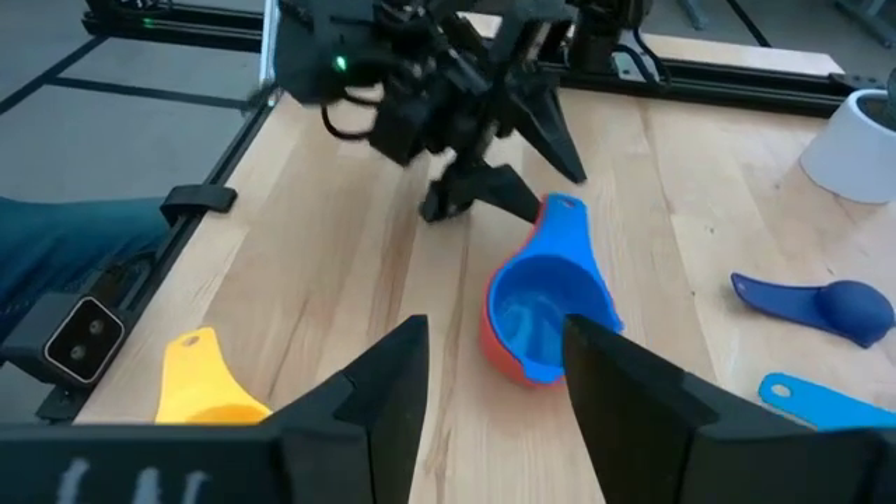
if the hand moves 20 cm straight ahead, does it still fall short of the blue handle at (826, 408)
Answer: No.
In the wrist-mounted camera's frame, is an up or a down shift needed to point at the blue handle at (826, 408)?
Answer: down
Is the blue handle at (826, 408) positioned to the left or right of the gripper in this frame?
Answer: right
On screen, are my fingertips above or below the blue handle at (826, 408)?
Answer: Above.
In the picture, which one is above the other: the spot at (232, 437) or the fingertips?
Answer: The fingertips.
